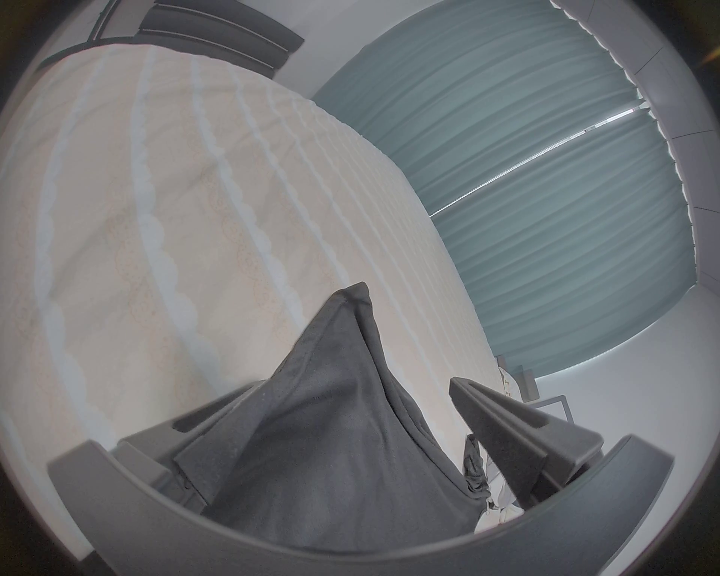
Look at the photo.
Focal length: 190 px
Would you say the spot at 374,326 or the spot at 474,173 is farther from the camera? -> the spot at 474,173
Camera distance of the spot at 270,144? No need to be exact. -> 0.21 m
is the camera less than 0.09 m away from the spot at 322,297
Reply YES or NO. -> NO
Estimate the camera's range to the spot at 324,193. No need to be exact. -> 0.26 m
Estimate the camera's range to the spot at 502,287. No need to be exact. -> 1.27 m
